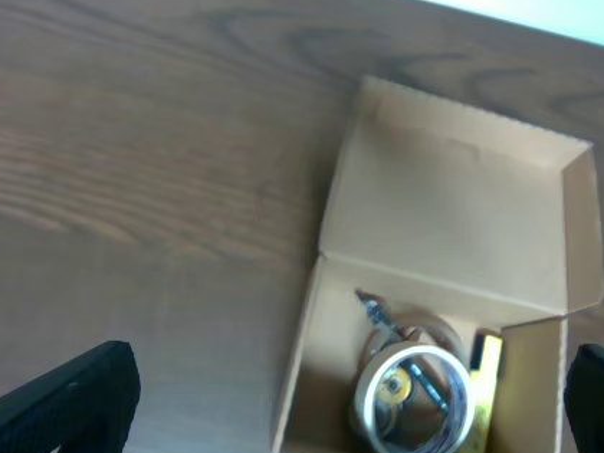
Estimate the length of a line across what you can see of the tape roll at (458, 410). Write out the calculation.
Real size ~ 9.3 cm
Edges: (354, 402), (472, 402)
Size in pixels = 472 - 354 = 118 px
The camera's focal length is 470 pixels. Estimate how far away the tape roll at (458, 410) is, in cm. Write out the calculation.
Depth = focal length * real size / size in pixels = 470 * 9.3 / 118 = 37.0 cm
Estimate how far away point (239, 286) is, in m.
0.41
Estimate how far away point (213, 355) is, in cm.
39.1
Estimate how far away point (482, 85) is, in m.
0.53
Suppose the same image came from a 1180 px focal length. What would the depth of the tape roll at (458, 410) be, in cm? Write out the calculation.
Depth = focal length * real size / size in pixels = 1180 * 9.3 / 118 = 93.0 cm
